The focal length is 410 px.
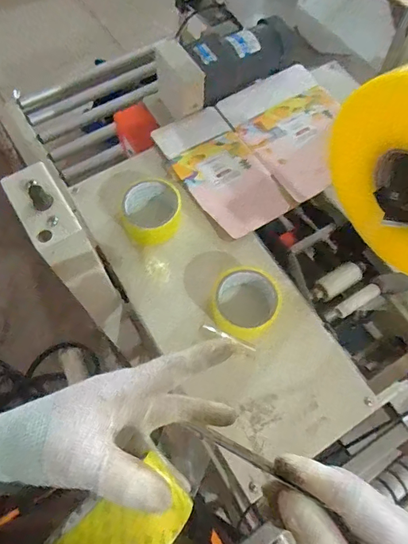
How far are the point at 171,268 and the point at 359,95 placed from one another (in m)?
0.33

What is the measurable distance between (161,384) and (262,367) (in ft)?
1.02

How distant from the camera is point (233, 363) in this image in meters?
0.56

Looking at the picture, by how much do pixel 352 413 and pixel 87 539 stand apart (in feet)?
1.34

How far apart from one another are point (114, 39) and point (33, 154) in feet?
4.18

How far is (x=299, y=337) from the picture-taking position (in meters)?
0.59

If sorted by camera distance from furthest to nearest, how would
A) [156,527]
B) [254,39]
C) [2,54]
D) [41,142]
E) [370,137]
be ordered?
[2,54] > [41,142] > [254,39] > [370,137] > [156,527]

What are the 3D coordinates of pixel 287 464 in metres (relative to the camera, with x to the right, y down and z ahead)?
(0.050, 0.116, 0.249)

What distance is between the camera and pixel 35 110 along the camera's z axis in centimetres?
113.6

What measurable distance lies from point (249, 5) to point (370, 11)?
13.04 inches

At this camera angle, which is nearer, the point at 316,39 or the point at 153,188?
the point at 153,188

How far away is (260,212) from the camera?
0.66 metres

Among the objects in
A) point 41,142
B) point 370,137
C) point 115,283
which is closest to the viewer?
point 370,137

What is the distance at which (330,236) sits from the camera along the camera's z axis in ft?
2.08

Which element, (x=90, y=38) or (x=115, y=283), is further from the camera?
(x=90, y=38)

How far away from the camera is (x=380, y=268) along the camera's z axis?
0.61 m

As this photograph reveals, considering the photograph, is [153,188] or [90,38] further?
[90,38]

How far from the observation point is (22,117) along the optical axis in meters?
1.10

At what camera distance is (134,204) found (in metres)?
0.64

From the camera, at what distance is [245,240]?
0.64 m

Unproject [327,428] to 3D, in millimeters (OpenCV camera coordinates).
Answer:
(162, 204, 540)

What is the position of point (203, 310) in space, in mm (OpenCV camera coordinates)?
(0, 55, 589)

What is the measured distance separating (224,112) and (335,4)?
0.66 metres
